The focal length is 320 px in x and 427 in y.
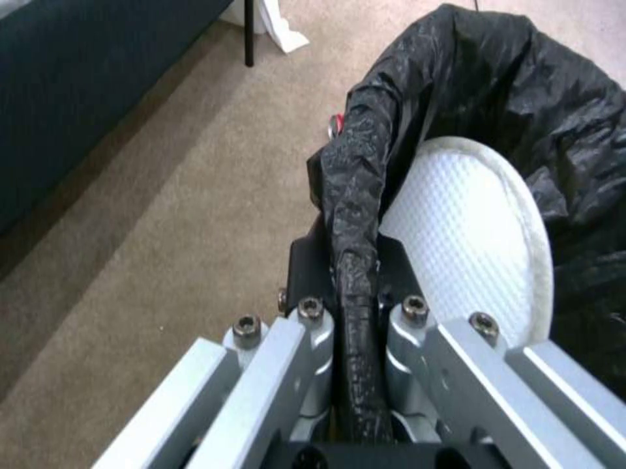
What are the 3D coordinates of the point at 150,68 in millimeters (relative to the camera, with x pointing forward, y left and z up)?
(507, 258, 200)

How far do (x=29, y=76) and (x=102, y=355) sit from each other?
305mm

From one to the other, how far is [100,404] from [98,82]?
0.341 m

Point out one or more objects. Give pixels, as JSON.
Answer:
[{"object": "trash bin", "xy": [508, 97]}]

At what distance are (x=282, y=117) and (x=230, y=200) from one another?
236 millimetres

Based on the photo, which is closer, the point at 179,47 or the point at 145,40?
the point at 145,40

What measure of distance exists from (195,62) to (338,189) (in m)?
0.851

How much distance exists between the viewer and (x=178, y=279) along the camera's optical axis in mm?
562

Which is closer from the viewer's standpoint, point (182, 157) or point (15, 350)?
point (15, 350)

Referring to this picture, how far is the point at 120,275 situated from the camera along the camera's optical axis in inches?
21.57

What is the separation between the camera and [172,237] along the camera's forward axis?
23.48 inches

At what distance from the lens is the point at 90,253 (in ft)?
1.827

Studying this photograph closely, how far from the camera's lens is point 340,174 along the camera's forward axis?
0.116 metres

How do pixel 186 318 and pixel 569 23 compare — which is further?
pixel 569 23

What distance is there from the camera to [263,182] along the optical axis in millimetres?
692

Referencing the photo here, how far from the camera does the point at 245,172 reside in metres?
0.697

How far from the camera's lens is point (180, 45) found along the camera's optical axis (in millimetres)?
555

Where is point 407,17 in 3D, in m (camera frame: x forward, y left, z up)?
(1.121, -0.338, 0.575)
